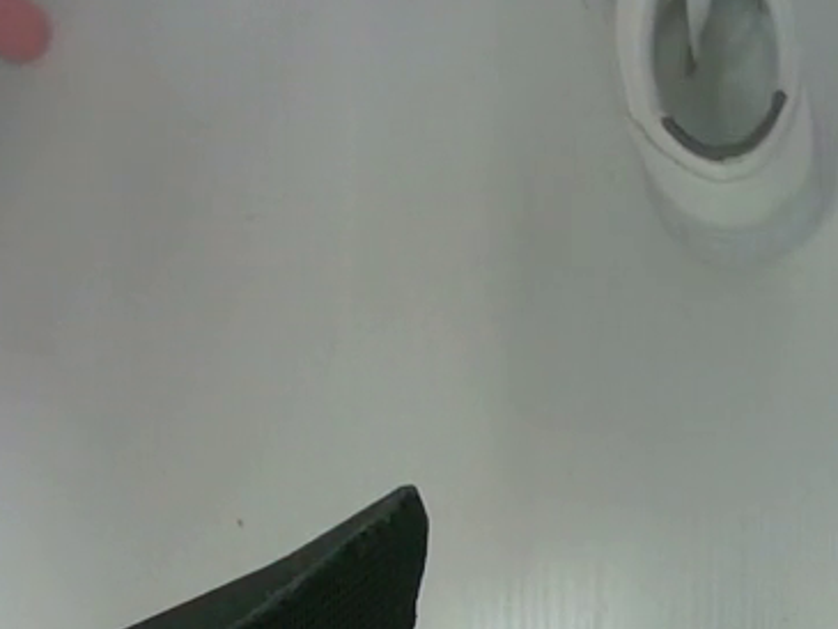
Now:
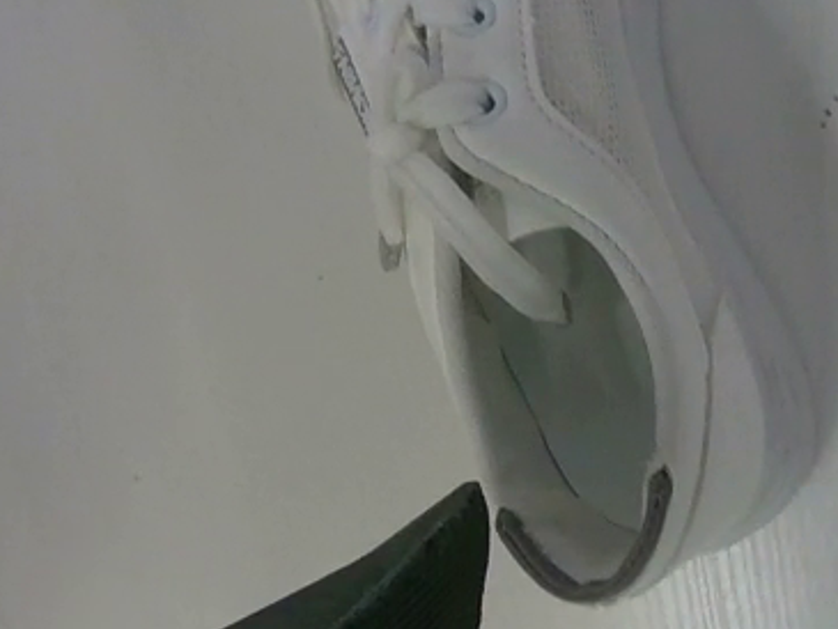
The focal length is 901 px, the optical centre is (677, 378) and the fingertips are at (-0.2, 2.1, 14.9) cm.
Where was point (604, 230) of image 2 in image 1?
out of view
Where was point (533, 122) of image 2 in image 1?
out of view
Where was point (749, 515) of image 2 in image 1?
[790, 213]
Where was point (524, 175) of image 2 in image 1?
out of view
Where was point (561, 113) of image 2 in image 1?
out of view
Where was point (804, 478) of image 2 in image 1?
[816, 225]
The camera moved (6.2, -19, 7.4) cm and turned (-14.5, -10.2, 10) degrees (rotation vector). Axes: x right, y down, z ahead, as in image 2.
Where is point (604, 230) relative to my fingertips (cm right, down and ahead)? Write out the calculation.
Same point in image 1: out of view, so can't triangulate
Depth by eye ≈ 17.5 cm
Right of the camera = (x - centre x) × depth / focal length = (604 - 677) × 17.5 / 901 = -1.4 cm
Down from the camera = (y - centre y) × depth / focal length = (230 - 378) × 17.5 / 901 = -2.9 cm
Offset = (right, down, depth) - fingertips = (-1.4, -2.9, 17.5) - (-0.2, 2.1, 14.9) = (-1.2, -5.0, 2.6) cm
If I closed now, would that point be between the fingertips? no
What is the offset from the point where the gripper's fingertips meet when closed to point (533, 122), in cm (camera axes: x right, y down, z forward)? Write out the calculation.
Same point in image 1: out of view, so can't triangulate
Depth by eye ≈ 17.4 cm
Right of the camera = (x - centre x) × depth / focal length = (533 - 677) × 17.4 / 901 = -2.8 cm
Down from the camera = (y - centre y) × depth / focal length = (122 - 378) × 17.4 / 901 = -4.9 cm
Offset = (right, down, depth) - fingertips = (-2.8, -4.9, 17.4) - (-0.2, 2.1, 14.9) = (-2.6, -7.0, 2.5) cm
If I closed now, would that point be between the fingertips? no
